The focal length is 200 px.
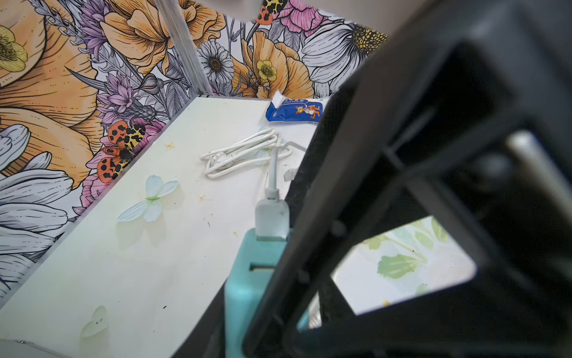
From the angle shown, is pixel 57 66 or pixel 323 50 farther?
pixel 323 50

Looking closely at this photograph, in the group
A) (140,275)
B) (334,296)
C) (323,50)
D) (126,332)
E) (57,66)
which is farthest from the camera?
(323,50)

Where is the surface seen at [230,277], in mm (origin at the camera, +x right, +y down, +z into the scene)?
(-17, 34, 70)

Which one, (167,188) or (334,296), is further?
(167,188)

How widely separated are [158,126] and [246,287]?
632 mm

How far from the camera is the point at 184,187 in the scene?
1.334 feet

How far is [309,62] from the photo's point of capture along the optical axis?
1.755 feet

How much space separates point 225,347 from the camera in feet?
0.226

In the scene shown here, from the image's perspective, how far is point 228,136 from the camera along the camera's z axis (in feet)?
1.613

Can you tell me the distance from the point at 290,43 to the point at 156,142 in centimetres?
41.9

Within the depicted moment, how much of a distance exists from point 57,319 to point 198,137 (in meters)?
0.371

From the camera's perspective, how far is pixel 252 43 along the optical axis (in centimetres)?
54.7

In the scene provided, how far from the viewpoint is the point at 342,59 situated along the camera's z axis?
19.85 inches

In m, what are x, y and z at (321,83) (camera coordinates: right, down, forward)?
(0.117, -0.237, 0.567)

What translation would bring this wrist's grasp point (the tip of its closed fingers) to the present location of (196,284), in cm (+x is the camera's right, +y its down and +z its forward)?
(-12.0, 9.9, 19.3)

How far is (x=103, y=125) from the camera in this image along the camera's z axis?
0.442 metres

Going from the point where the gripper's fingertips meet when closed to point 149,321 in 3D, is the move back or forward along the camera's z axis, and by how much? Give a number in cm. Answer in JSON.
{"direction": "forward", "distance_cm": 17.1}

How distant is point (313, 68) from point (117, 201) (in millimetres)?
545

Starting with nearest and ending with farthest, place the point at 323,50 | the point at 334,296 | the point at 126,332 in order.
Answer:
the point at 334,296 < the point at 126,332 < the point at 323,50

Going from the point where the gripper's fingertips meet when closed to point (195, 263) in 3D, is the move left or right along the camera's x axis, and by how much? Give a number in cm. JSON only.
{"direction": "left", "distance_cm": 12.9}

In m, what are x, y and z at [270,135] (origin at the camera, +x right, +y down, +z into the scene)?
(-0.020, -0.078, 0.449)

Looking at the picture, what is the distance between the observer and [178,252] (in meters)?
0.321

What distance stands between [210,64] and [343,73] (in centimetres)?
41.3

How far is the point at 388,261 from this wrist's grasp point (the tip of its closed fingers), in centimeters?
23.9

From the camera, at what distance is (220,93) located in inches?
28.07

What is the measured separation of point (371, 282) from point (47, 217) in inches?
22.25

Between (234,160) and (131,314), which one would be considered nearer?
(131,314)
